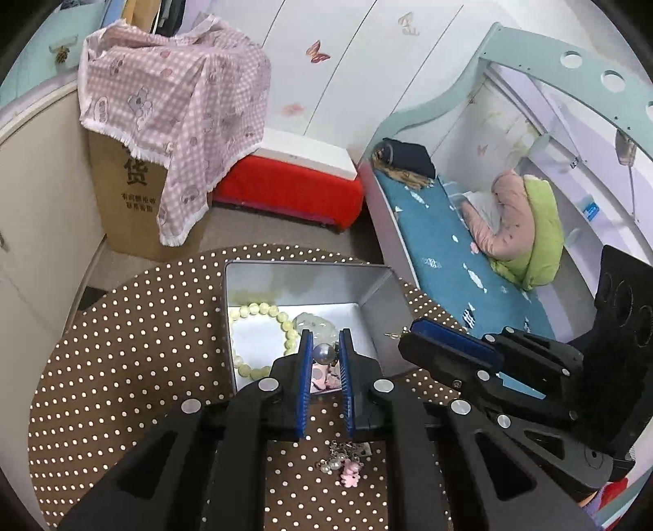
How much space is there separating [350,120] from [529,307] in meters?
1.496

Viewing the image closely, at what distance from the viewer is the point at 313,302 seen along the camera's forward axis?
24.0 centimetres

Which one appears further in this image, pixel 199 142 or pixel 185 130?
pixel 199 142

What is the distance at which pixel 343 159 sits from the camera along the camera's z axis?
1.258 meters

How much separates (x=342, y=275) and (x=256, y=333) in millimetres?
88

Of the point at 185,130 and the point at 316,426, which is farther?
the point at 185,130

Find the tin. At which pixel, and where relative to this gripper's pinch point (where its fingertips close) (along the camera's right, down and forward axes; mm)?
(374, 294), offset (46, -14, 113)

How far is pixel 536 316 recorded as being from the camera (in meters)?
1.106

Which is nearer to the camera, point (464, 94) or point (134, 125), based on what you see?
point (134, 125)

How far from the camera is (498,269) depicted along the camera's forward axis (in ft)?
3.770

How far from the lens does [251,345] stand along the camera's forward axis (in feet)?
0.653

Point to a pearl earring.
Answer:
[321,353]

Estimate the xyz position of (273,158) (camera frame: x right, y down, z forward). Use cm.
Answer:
(-25.2, -53.8, 108.4)

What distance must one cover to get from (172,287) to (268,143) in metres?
1.097

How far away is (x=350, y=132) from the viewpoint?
1312mm

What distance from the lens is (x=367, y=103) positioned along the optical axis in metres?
1.164

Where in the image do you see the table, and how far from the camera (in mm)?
(123, 347), 148 mm

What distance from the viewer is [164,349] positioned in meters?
0.165

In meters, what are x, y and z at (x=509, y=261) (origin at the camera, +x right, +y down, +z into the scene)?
(0.986, -0.064, 1.115)

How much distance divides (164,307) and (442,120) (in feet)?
5.407
